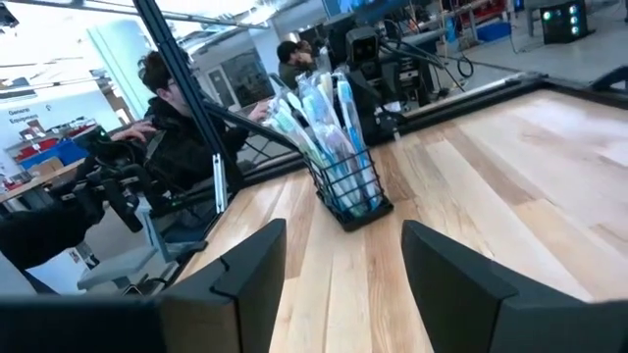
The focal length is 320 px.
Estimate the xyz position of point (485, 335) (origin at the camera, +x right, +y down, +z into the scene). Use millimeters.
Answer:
(34, 31, 62)

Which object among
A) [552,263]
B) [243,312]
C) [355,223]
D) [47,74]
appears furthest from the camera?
[47,74]

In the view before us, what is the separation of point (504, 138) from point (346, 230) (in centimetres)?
31.2

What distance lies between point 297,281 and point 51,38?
4893 mm

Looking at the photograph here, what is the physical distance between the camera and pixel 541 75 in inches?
26.27

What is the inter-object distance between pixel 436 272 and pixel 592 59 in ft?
14.033

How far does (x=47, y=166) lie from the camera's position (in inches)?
121.22

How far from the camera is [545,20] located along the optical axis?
161.26 inches

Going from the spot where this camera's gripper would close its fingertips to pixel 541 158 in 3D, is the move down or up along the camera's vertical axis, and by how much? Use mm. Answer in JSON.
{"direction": "up", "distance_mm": 45}

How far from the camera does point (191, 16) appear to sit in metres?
4.443

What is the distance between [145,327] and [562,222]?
15.48 inches

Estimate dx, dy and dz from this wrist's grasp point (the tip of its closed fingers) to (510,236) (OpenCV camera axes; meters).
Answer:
(0.194, 0.043, 0.220)

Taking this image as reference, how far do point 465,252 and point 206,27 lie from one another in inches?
203.40

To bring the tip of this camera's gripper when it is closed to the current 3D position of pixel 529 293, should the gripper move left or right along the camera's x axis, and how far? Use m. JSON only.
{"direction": "right", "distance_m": 0.030}

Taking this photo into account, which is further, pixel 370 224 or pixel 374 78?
pixel 374 78

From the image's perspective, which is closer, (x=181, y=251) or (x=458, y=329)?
(x=458, y=329)

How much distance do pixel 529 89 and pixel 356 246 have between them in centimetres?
54.4

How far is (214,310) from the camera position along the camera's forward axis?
4.9 cm

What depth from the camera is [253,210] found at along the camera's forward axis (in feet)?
2.167

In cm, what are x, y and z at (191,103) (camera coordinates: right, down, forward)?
(-28.4, -17.1, 73.6)

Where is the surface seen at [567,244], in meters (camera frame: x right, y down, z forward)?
(0.235, 0.062, 0.292)

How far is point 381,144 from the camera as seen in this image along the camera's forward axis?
28.63 inches

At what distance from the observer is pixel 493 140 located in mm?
535

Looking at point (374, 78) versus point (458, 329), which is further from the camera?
point (374, 78)

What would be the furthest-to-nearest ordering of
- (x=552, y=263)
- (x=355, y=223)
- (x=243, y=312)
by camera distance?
1. (x=355, y=223)
2. (x=552, y=263)
3. (x=243, y=312)

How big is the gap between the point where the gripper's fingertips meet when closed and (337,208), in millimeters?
353

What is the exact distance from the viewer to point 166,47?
2.279 ft
